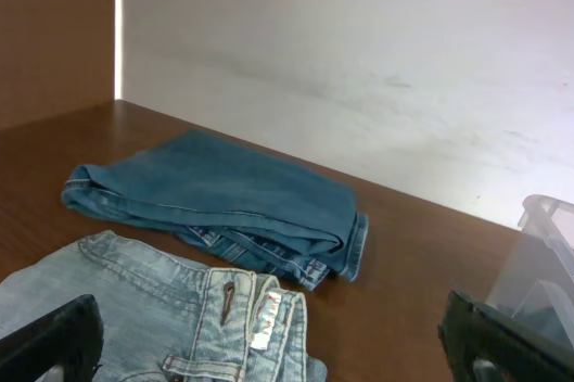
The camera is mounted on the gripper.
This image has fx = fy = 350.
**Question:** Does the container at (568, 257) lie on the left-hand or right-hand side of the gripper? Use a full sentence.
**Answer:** To reach the container at (568, 257), the hand has to go right.

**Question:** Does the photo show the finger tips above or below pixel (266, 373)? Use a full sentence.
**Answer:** In the photo, the finger tips are above pixel (266, 373).

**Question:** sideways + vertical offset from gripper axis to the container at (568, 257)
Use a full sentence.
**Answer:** The sideways and vertical offset from the gripper's axis to the container at (568, 257) is 8.3 inches right and 3.3 inches down.

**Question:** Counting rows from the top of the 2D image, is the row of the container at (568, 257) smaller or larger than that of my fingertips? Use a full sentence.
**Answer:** The row number is smaller for the container at (568, 257).

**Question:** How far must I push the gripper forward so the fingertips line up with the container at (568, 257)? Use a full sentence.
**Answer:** Measured along the approach axis, the fingertips are short of the container at (568, 257) by 5.2 inches.

